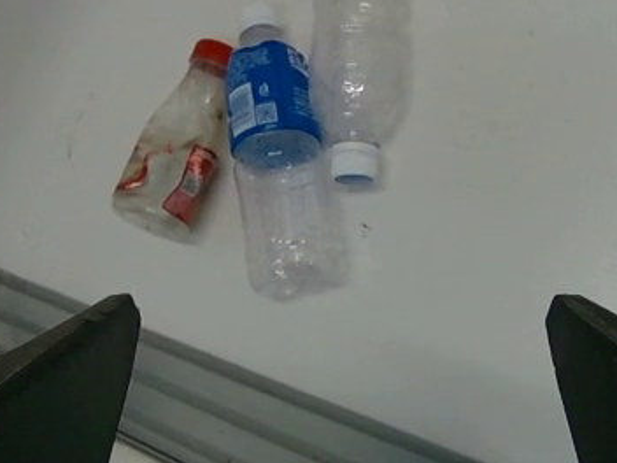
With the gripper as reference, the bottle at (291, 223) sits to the left.
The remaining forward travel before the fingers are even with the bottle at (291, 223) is 23.1 centimetres.
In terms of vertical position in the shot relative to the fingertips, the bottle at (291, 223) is further up.
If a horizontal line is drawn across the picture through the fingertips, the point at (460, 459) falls below it.
